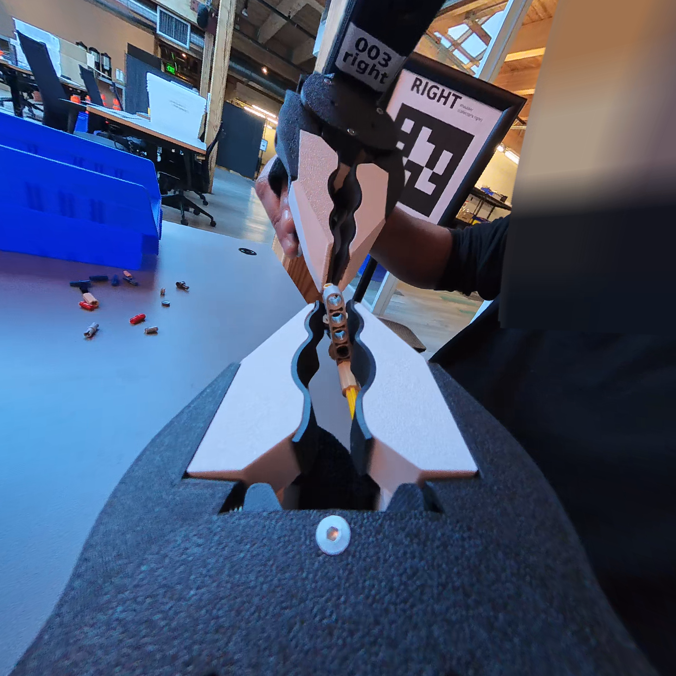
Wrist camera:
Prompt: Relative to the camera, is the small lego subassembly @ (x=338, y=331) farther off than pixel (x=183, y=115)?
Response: no

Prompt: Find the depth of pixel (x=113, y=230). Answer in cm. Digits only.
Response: 31.4

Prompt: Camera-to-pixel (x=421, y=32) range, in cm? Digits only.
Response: 16.2

